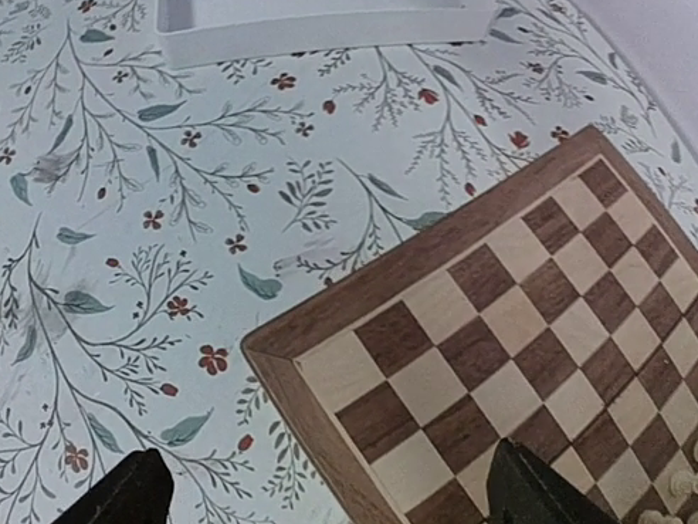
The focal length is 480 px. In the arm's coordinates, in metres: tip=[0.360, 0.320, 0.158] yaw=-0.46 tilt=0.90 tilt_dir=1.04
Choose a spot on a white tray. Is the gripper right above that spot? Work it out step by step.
White tray: pixel (243, 3)
Spot straight below the gripper: (304, 462)
Error right in the picture: about -0.048 m
Error up in the picture: about 0.336 m
Picture right, in the arm's axes = (cos(yaw), sin(yaw)) = (cos(-0.46), sin(-0.46)) = (0.896, -0.444)
Picture up, in the arm's axes = (-sin(yaw), cos(yaw)) = (0.444, 0.896)
Move = error right * picture right + error up * picture up = -0.048 * (0.896, -0.444) + 0.336 * (0.444, 0.896) = (0.106, 0.322) m
Target = tip + move = (0.360, 0.320) + (0.106, 0.322) = (0.466, 0.642) m
Length of the move = sqrt(0.106^2 + 0.322^2) = 0.339 m
Lined up (within 0.02 m)? 0.339 >= 0.02, so no
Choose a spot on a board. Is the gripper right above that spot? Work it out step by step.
Board: pixel (555, 320)
Spot straight below the gripper: (304, 462)
Error right in the picture: about 0.138 m
Error up in the picture: about 0.065 m
Picture right, in the arm's axes = (cos(yaw), sin(yaw)) = (cos(-0.46), sin(-0.46)) = (0.896, -0.444)
Picture up, in the arm's axes = (-sin(yaw), cos(yaw)) = (0.444, 0.896)
Move = error right * picture right + error up * picture up = 0.138 * (0.896, -0.444) + 0.065 * (0.444, 0.896) = (0.153, -0.003) m
Target = tip + move = (0.360, 0.320) + (0.153, -0.003) = (0.513, 0.317) m
Length of the move = sqrt(0.153^2 + (-0.003)^2) = 0.153 m
Lined up (within 0.02 m)? 0.153 >= 0.02, so no
